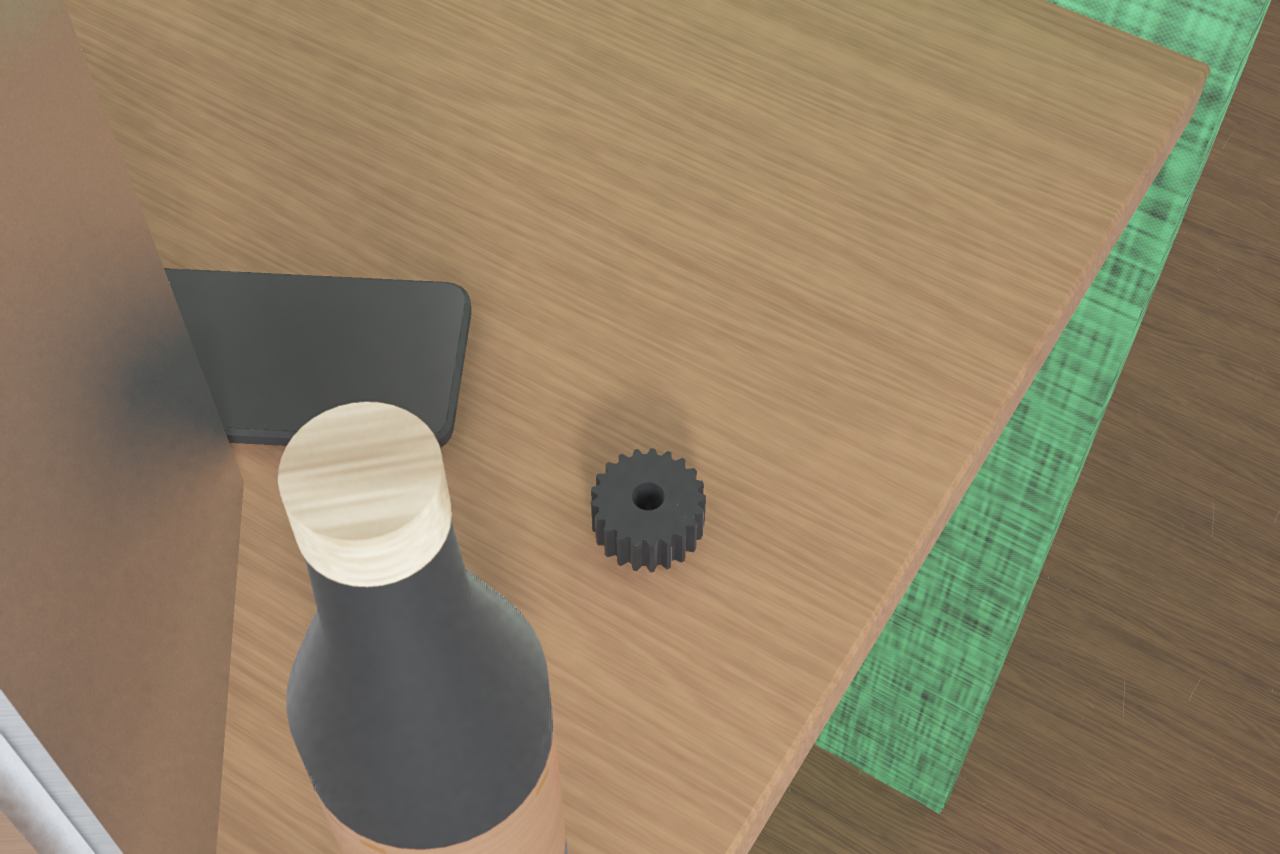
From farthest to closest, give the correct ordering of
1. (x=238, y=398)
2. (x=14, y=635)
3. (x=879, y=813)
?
(x=879, y=813) > (x=238, y=398) > (x=14, y=635)

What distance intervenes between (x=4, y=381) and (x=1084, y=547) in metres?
1.293

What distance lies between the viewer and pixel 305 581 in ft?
1.821

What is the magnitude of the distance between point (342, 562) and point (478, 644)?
0.182ft

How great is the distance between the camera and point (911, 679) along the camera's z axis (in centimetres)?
122.8

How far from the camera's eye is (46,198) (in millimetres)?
376

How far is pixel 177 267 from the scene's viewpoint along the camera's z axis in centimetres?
63.0

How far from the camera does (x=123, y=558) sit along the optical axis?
0.421 meters

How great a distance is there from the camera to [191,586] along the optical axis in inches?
19.36

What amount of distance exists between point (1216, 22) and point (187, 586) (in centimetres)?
45.9

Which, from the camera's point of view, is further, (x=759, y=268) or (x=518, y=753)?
(x=759, y=268)

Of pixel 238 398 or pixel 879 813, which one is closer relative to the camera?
pixel 238 398

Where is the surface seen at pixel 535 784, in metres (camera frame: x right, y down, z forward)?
(-0.025, 0.084, 0.393)

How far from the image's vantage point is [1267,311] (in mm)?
1664

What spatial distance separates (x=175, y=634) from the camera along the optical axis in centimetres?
47.0

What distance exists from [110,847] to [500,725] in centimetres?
11.0

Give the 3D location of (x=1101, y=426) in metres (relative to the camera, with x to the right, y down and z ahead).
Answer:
(0.438, 0.000, 1.587)
